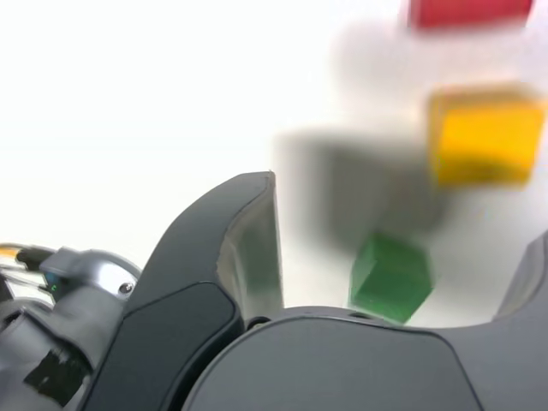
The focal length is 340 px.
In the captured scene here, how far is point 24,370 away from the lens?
10.22 inches

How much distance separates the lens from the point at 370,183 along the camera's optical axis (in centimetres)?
21.9

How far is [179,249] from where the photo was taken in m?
0.086

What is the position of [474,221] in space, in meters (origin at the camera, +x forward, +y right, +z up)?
(0.214, 0.131, -0.010)

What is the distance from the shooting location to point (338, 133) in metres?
0.207

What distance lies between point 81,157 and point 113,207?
0.049m

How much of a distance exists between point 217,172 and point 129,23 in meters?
0.109

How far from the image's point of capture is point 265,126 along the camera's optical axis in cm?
21.7

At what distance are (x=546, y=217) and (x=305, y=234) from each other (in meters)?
0.152

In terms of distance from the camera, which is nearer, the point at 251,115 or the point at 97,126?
the point at 251,115

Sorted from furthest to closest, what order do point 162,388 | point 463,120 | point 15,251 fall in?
point 15,251, point 463,120, point 162,388

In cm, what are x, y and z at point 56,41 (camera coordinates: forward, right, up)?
(22.3, -14.5, 11.1)

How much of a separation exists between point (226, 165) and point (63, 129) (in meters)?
0.137

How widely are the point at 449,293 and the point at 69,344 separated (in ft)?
1.007

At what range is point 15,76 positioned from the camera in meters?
0.246

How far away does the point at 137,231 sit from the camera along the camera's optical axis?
0.300 meters

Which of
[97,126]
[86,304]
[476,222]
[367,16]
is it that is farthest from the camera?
[86,304]

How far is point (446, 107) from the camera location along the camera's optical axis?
159 mm

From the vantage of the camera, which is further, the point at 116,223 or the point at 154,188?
the point at 116,223

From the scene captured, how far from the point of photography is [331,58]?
0.611 feet

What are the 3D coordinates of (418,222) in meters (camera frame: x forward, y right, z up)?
(0.225, 0.099, -0.011)

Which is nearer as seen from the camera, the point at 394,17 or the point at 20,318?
the point at 394,17

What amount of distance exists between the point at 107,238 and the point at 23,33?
0.174 meters
